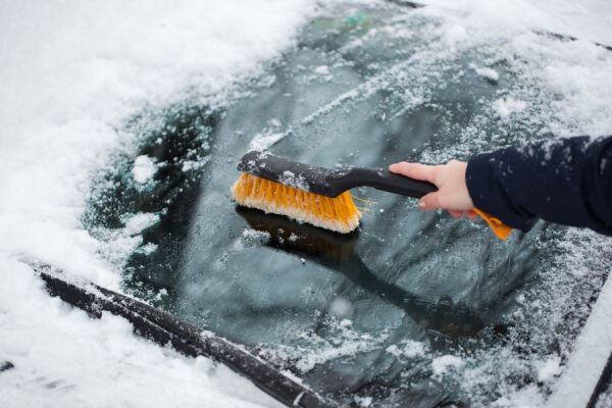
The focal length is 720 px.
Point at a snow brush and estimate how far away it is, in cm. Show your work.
Location: (321, 192)
Endpoints: (236, 182), (511, 228)
Span in pixels = √((511 − 236)² + (228 − 182)²) = 279 px
Real span ≈ 43.2 cm
Depth = focal length × real span ÷ span in pixels = 720 × 43.2 ÷ 279 = 111.5 cm
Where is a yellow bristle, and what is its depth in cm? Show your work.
Location: (297, 203)
Endpoints: (232, 186), (359, 218)
Span in pixels = √((359 − 232)² + (218 − 186)²) = 131 px
Real span ≈ 20.8 cm
Depth = focal length × real span ÷ span in pixels = 720 × 20.8 ÷ 131 = 114.3 cm
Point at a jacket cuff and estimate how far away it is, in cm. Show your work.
Location: (494, 192)
Endpoints: (471, 158), (522, 231)
Span in pixels = √((522 − 471)² + (231 − 158)²) = 89 px
Real span ≈ 11.0 cm
Depth = focal length × real span ÷ span in pixels = 720 × 11.0 ÷ 89 = 89.0 cm
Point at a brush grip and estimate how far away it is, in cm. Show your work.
Location: (381, 182)
Endpoints: (332, 175), (437, 189)
Span in pixels = √((437 − 332)² + (189 − 175)²) = 106 px
Real span ≈ 15.1 cm
Depth = focal length × real span ÷ span in pixels = 720 × 15.1 ÷ 106 = 102.6 cm
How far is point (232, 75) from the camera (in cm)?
150.3
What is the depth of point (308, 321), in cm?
100.3
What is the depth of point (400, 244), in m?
1.097
